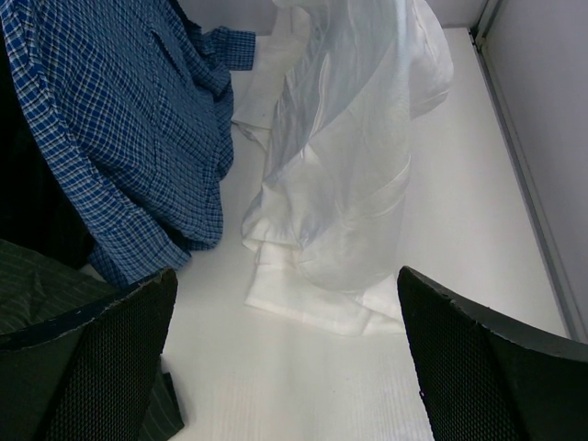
Query: What's the approach distance from the fingertips to the shirt near (x=123, y=84)? Tell me briefly.
Result: 6.2 inches more.
Query: Give the horizontal offset in the image from the fingertips to the shirt near (x=123, y=84). Answer in a sentence.
Result: I'd say 4.6 inches left.
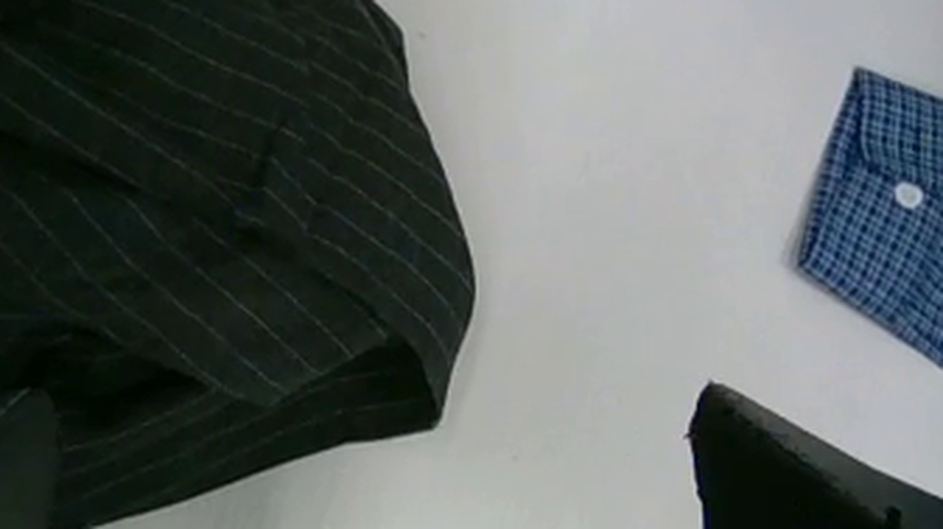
Query: What's the approach distance from the fingertips to the shirt near (x=65, y=124)? Tell me briefly.
Result: 5.8 inches more.
Query: Give the horizontal offset in the image from the fingertips to the shirt near (x=65, y=124). Answer in a sentence.
Result: I'd say 3.3 inches left.
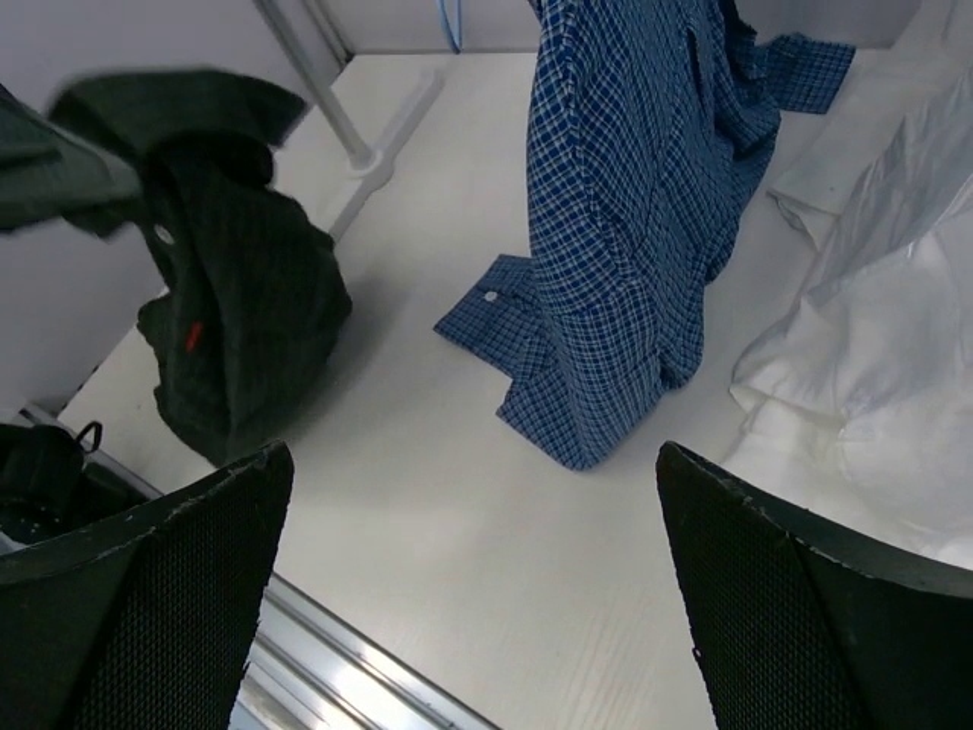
Query: What's the approach distance from the fingertips to the shirt near (x=657, y=102)? Tell me briefly.
Result: 9.0 inches more.
Query: Give the horizontal offset in the image from the fingertips to the shirt near (x=657, y=102). Answer in a sentence.
Result: I'd say 3.7 inches right.
